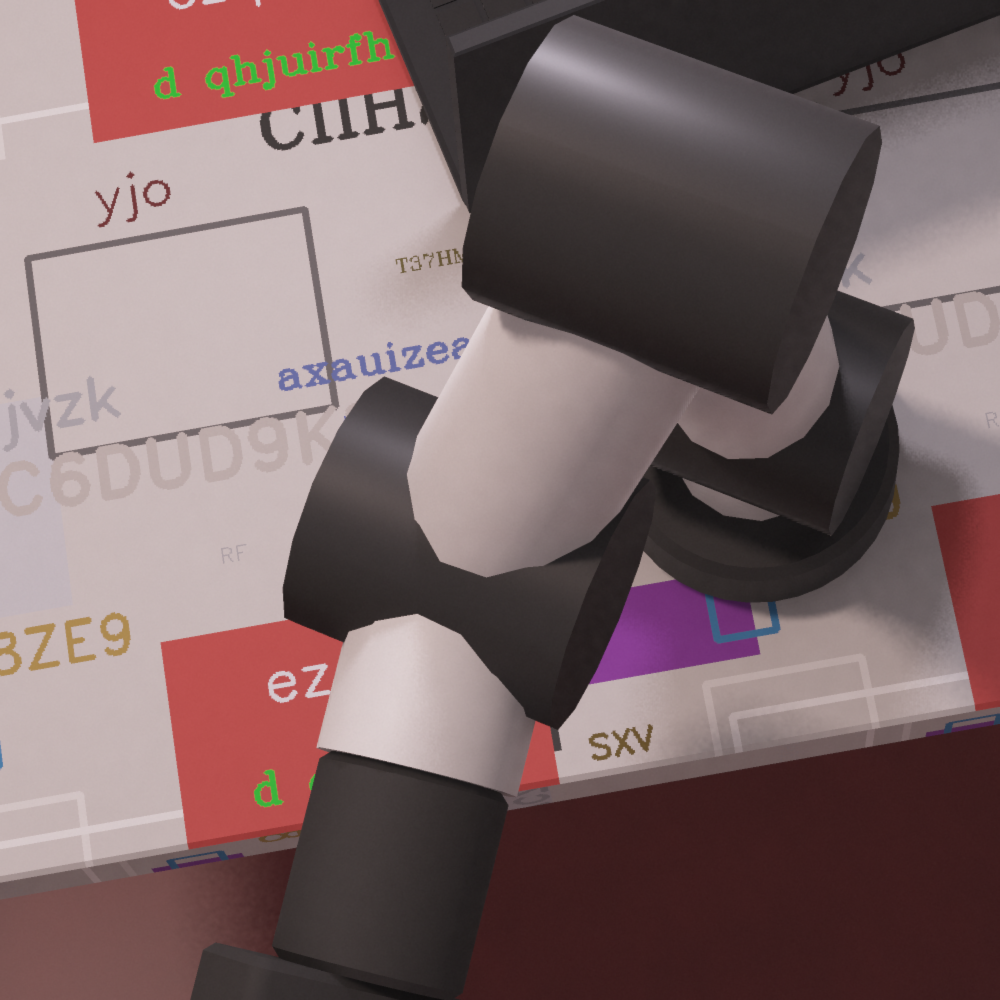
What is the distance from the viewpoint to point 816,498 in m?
1.146

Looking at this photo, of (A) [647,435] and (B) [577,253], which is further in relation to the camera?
(A) [647,435]

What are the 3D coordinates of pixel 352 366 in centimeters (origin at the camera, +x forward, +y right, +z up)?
(129.5, -5.8, 5.3)

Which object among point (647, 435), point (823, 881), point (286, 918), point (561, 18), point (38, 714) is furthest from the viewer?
point (823, 881)

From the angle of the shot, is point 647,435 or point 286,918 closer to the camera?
point 647,435

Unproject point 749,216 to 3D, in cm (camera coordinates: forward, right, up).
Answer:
(84.9, 6.5, 7.4)

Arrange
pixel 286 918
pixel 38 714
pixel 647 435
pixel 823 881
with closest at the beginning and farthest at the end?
1. pixel 647 435
2. pixel 286 918
3. pixel 38 714
4. pixel 823 881

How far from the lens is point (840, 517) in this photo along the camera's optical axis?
1183 mm

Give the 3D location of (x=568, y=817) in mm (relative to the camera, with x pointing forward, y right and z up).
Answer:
(1989, 42, -193)

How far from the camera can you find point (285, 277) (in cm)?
130.9

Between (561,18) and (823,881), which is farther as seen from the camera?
(823,881)

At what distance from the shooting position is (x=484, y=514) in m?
0.955

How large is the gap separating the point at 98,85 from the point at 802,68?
289mm

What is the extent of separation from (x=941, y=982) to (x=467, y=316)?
0.785 m

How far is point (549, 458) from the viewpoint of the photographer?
3.050 ft

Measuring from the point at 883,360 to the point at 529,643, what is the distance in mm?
225

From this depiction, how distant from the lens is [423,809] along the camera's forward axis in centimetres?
97.6

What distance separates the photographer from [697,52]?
1220mm

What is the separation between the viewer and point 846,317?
114.9cm

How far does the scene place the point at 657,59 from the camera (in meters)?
0.878

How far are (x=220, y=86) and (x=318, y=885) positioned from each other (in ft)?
1.518

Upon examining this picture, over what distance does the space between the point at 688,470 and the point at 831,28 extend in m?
0.201

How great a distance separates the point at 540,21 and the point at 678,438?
154mm
